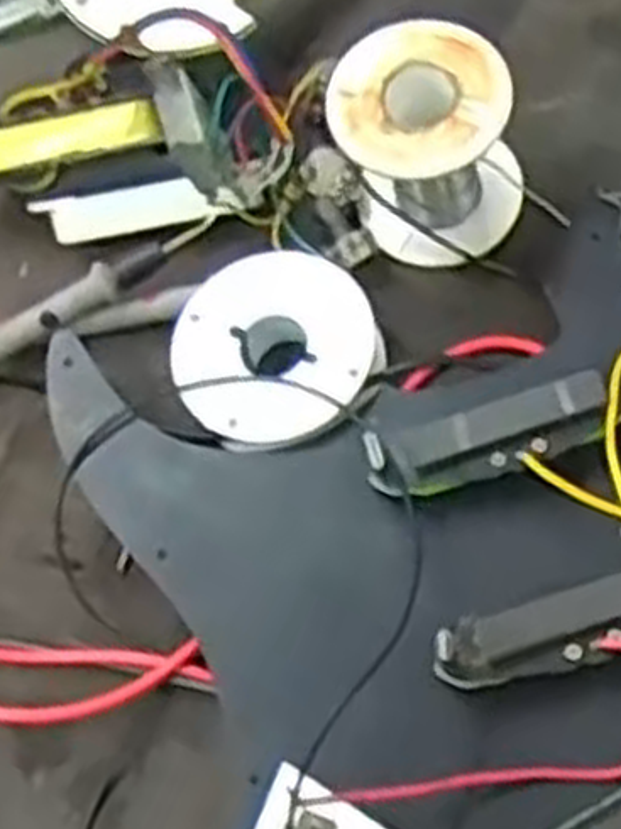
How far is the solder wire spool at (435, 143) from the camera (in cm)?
41.2
